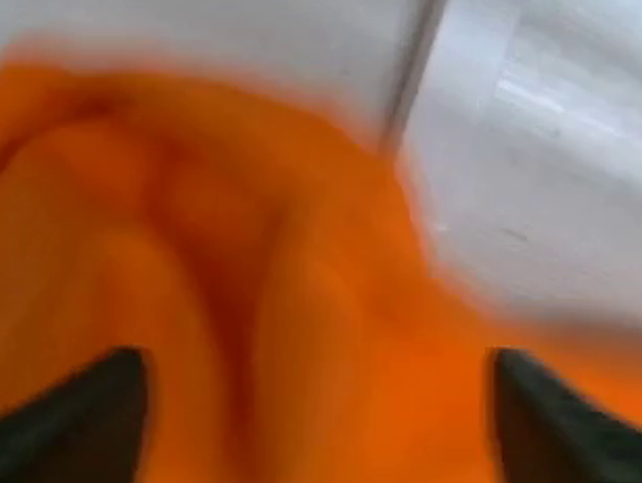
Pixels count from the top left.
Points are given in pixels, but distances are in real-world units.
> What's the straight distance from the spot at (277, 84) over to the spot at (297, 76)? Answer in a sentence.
distance from the spot at (277, 84) to the spot at (297, 76) is roughly 0.3 inches
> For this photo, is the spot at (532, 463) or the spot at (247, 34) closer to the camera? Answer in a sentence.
Out of the spot at (532, 463) and the spot at (247, 34), closest to the camera is the spot at (532, 463).
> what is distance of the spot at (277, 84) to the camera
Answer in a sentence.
The scene depth at the spot at (277, 84) is 12.5 inches.
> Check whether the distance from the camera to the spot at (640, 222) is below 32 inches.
Yes
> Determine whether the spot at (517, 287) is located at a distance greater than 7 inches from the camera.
Yes
